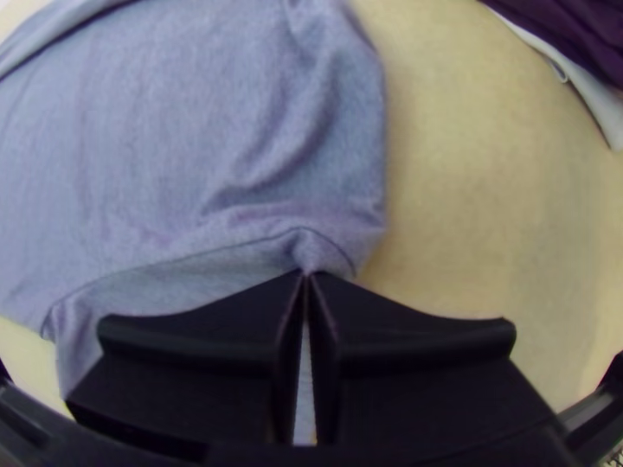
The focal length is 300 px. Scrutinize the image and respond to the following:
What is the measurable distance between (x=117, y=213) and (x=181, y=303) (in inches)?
2.67

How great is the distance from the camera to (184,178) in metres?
0.15

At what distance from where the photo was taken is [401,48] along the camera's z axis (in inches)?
5.70

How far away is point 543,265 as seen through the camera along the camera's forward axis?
5.34 inches

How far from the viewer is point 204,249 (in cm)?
13.0

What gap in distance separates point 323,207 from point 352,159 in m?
0.03

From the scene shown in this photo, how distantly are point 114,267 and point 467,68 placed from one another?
0.24m

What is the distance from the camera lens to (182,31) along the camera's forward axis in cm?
15.1

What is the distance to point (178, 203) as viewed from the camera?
0.478 feet

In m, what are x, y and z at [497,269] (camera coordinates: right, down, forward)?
(0.100, 0.022, 0.138)

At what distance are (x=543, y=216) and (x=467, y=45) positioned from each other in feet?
0.39

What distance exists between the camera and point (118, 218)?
148 millimetres

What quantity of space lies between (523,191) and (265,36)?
0.18m

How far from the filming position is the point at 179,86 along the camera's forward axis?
149 mm

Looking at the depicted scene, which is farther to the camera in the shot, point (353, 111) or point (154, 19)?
point (154, 19)

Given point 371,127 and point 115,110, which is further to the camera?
point 115,110

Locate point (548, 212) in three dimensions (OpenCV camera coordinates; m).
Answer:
(0.142, -0.008, 0.137)

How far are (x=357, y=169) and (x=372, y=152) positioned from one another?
1.1 centimetres

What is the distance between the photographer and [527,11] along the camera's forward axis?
0.380 feet

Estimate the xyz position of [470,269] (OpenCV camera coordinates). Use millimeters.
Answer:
(82, 21, 139)

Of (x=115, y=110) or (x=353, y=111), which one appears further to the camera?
(x=115, y=110)
